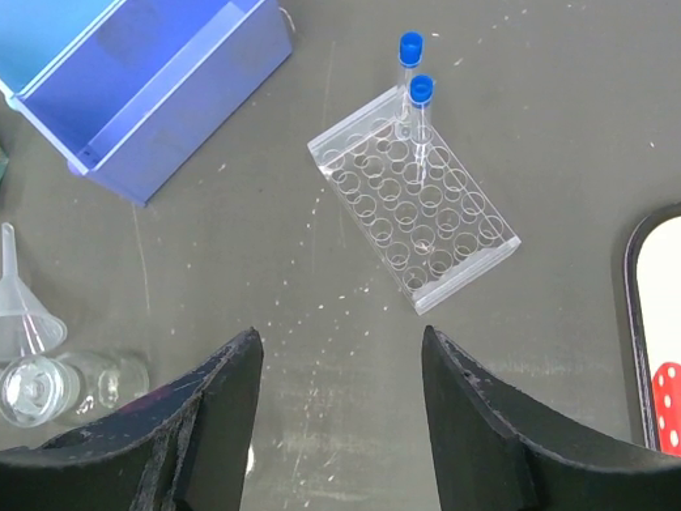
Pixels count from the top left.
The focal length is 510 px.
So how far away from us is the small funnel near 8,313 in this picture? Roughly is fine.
13 in
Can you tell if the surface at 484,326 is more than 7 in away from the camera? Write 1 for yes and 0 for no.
1
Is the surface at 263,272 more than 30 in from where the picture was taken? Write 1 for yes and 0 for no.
0
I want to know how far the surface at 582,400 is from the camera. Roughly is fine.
12 in
